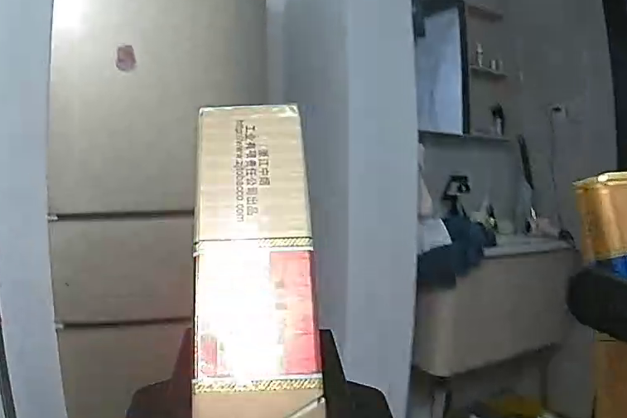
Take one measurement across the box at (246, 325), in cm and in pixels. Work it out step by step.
Actual size ≈ 2.2 cm
Edges: (195, 325), (315, 325)
Size in the image = 315 − 195 = 120 px
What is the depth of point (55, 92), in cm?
104.5
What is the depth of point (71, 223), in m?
1.074
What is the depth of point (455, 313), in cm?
149.7
